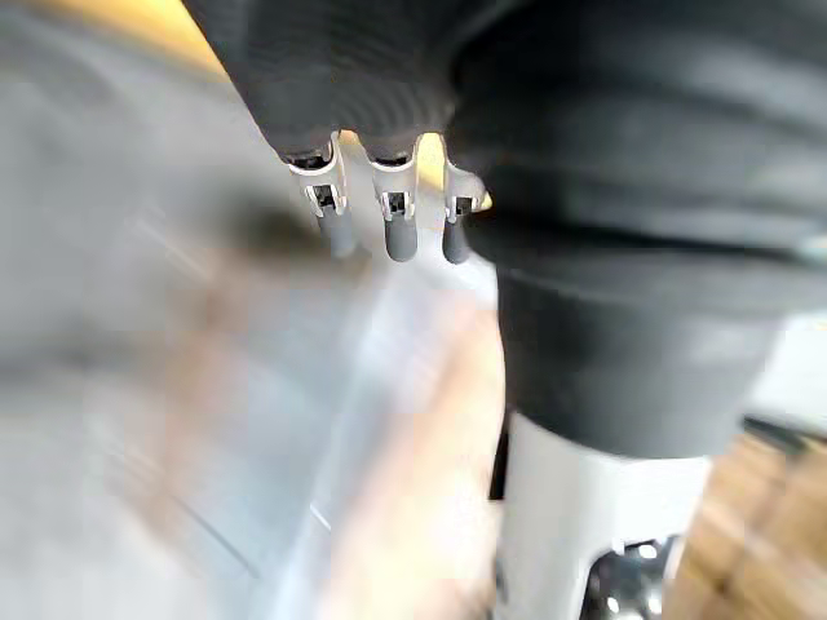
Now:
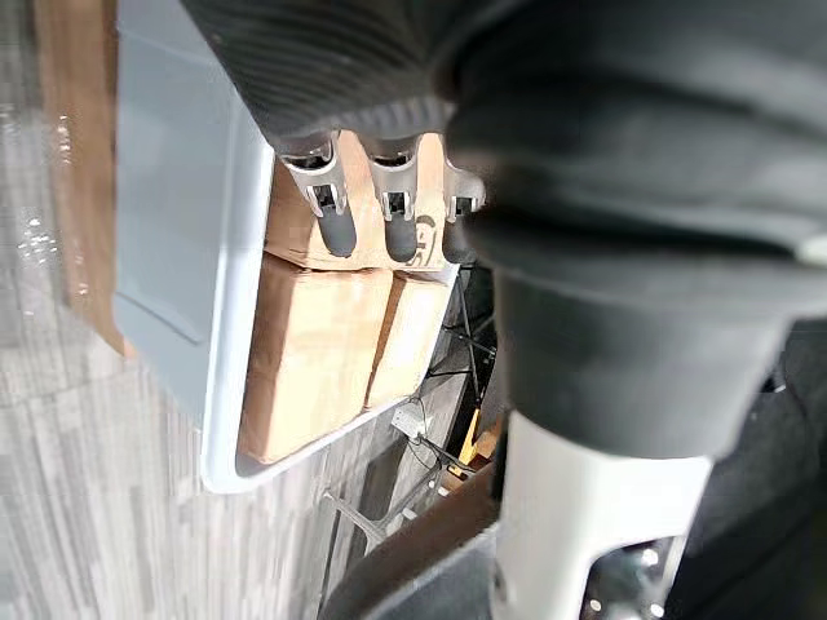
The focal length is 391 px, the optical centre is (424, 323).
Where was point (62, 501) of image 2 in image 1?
out of view
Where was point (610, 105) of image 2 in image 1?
on the gripper
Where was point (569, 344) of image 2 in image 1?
on the gripper
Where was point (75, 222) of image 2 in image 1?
[184, 453]
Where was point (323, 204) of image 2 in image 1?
on the gripper
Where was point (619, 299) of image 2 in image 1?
on the gripper
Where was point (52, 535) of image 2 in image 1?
out of view
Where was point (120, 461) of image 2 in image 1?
out of view
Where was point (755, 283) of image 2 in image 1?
on the gripper
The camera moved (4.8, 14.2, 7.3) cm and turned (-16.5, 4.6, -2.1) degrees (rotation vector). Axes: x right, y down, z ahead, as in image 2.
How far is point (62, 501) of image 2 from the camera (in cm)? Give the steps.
Same point in image 1: out of view, so can't triangulate
Depth by eye ≈ 83.3 cm
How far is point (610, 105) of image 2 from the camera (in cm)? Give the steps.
Same point in image 1: it moves with the camera, so can't triangulate
Depth by eye ≈ 4.7 cm
